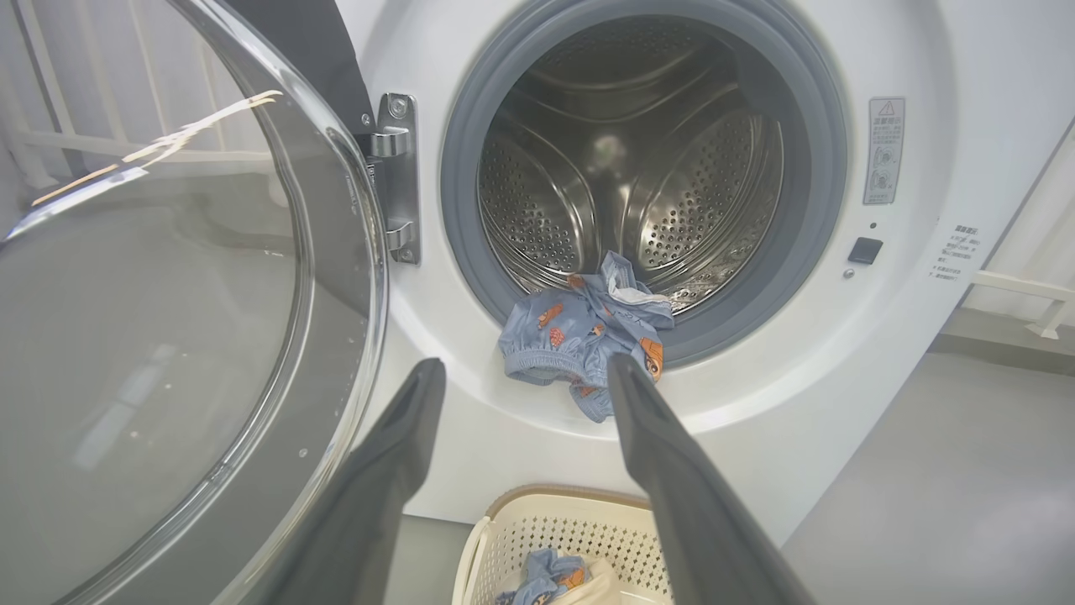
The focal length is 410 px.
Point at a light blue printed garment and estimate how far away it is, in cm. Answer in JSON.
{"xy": [595, 320], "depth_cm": 42.7}
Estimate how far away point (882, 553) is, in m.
0.63
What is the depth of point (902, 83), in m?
0.29
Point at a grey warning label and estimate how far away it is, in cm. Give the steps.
Position in the image: (886, 107)
Opposite edges: (881, 203), (888, 98)
Size in pixels = √((888 - 881)² + (203 - 98)²) = 105 px
True size ≈ 8.2 cm
Depth = focal length · true size / size in pixels = 410 · 8.2 / 105 = 32.0 cm
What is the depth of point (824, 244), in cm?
35.5
